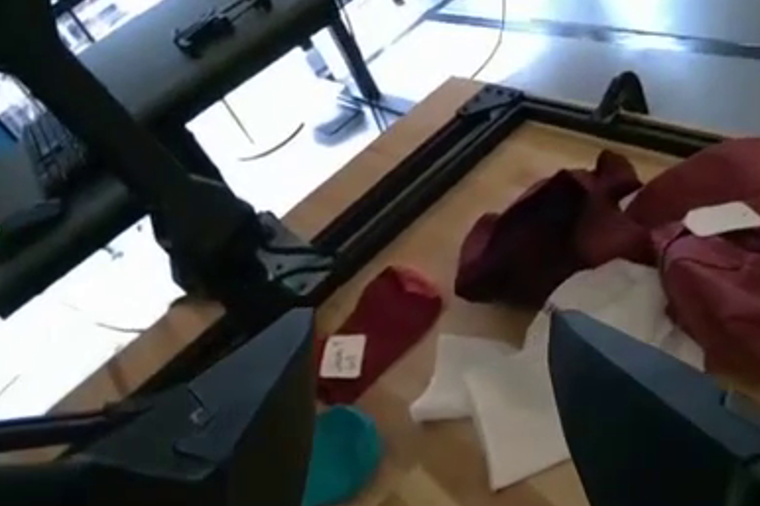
- Figure out whether the white garment located at (615, 292) lies left or right of the hand.
- Right.
- Can you tell me the distance from the gripper's fingers to the teal garment located at (347, 449)? Give it in centimetres.
- About 42.2 cm.
- How far the fingers are from the maroon garment located at (737, 280)? Give it in centimetres.
- About 35.9 cm.
- how much further does the gripper need to advance to be level with the white garment located at (615, 292)
Give it in centimetres.
- About 30.4 cm.
